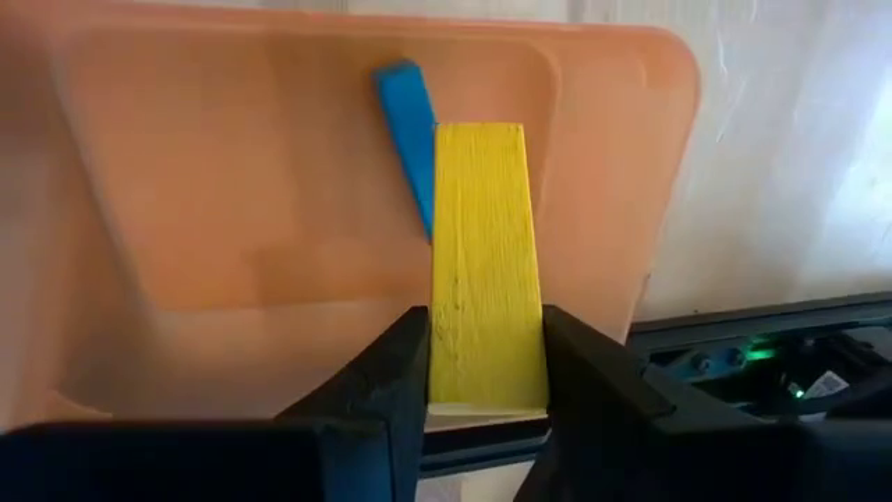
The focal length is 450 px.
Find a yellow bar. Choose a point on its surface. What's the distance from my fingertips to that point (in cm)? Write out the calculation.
Where the fingertips would meet: at (488, 329), depth ≈ 10.9 cm
Yellow bar: at (482, 265), depth ≈ 10.2 cm
Forward = object depth - fingertip depth = 10.2 - 10.9 = -0.7 cm
Right of the fingertips ≈ -0.2 cm
Down from the fingertips ≈ -1.5 cm
Total distance = sqrt(forward^2 + right^2 + down^2) = sqrt((-0.7)^2 + (-0.2)^2 + (-1.5)^2) = 1.7 cm
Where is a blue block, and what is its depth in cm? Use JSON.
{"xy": [406, 133], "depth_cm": 15.9}
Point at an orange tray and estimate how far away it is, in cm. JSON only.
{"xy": [251, 209], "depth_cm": 17.3}
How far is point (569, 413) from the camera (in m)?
0.09
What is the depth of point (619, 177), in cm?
19.7
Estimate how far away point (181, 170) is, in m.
0.16
